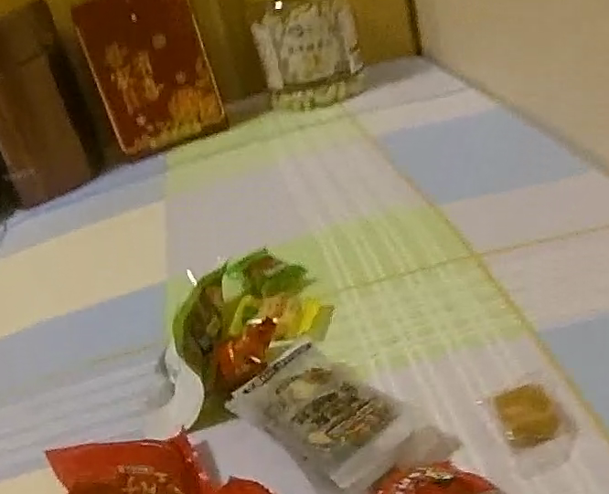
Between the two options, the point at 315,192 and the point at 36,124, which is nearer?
the point at 315,192

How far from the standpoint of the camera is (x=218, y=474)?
27.3 centimetres

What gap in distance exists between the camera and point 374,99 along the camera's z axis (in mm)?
647

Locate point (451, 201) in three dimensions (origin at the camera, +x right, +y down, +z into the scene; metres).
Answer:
(0.092, -0.031, 0.432)

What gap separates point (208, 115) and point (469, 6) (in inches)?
10.42

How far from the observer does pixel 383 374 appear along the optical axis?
0.992ft

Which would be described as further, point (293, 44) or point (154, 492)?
point (293, 44)

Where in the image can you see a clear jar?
(308, 36)

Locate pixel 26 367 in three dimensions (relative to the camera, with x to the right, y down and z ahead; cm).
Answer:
(-17.2, 6.7, 39.3)

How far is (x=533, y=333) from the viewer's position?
302 mm

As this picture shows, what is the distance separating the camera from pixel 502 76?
564mm

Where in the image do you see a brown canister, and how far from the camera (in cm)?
(26,110), 61.6 cm

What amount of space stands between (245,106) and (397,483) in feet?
1.831

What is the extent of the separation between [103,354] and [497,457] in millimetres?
234

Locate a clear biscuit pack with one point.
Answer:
(332,425)

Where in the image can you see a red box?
[153,63]

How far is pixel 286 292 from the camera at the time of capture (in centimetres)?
38.3

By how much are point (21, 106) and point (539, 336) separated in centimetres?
52.2

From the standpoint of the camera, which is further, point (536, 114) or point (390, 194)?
point (536, 114)

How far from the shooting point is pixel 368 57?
75.9 centimetres

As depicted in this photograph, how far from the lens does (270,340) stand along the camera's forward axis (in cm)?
32.9

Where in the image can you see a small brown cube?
[530, 413]
